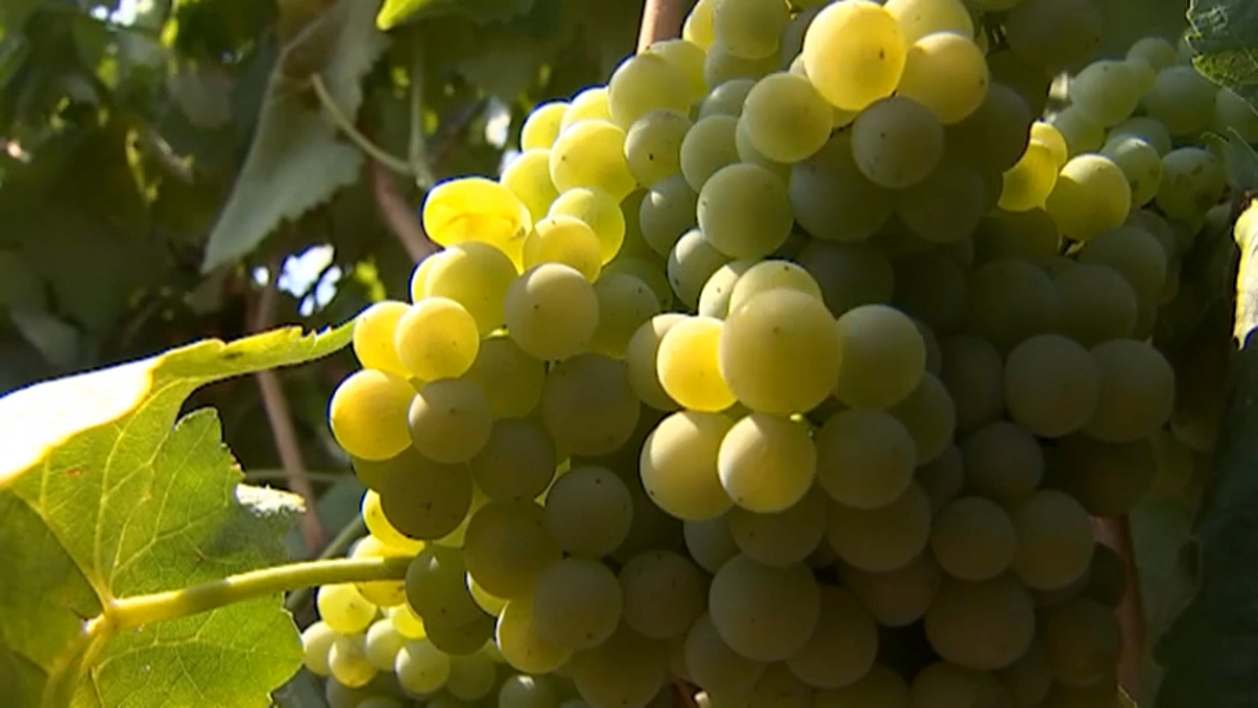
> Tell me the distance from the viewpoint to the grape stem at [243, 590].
338 mm.
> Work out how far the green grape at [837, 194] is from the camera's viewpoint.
314 mm.
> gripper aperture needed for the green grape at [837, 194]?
15 mm.
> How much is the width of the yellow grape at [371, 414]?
14 mm.
